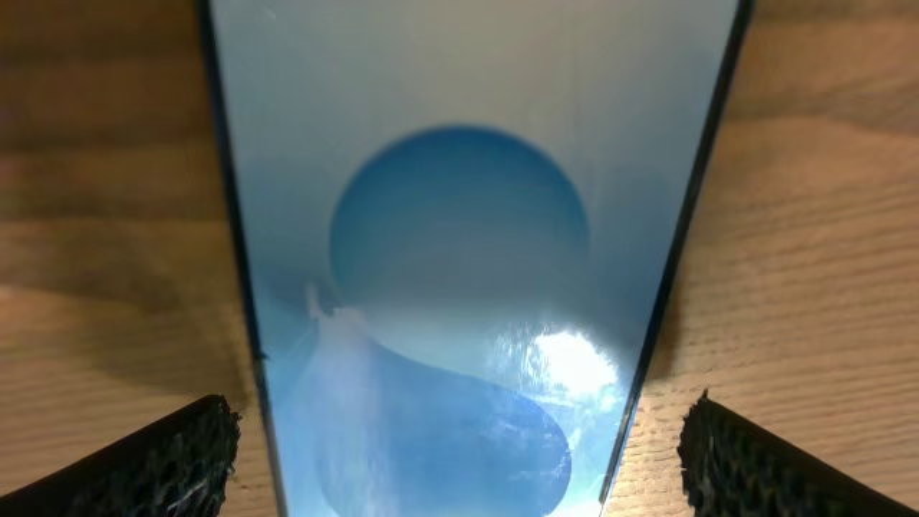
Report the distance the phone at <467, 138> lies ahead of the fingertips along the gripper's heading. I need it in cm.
About 0.6 cm
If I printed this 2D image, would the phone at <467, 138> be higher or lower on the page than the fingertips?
Higher
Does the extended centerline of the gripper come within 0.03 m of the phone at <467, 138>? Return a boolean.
False
